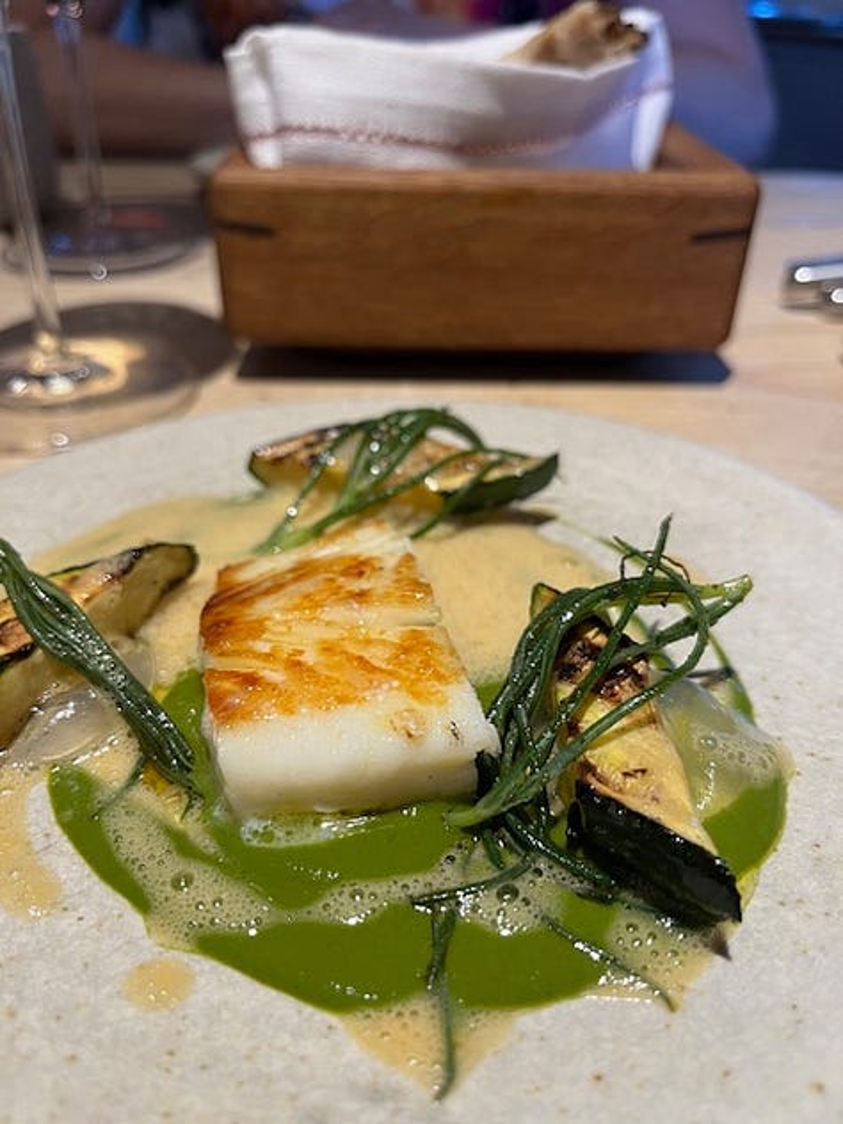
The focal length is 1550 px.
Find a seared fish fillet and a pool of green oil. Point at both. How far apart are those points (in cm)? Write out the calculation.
Seared fish fillet: pixel (337, 680), depth ≈ 32.4 cm
Pool of green oil: pixel (365, 874), depth ≈ 30.9 cm
Offset across the image ≈ 3.8 cm
Depth offset = 32.4 - 30.9 = 1.5 cm
Straight-line distance = √(offset across the image² + depth offset²) = √(3.8² + 1.5²) = 4.1 cm
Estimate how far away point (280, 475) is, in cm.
42.6
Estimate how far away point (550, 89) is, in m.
0.49
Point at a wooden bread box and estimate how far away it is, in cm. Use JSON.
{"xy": [482, 255], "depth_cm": 49.1}
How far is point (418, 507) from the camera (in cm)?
41.6
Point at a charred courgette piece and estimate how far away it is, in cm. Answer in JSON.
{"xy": [637, 794], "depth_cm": 30.2}
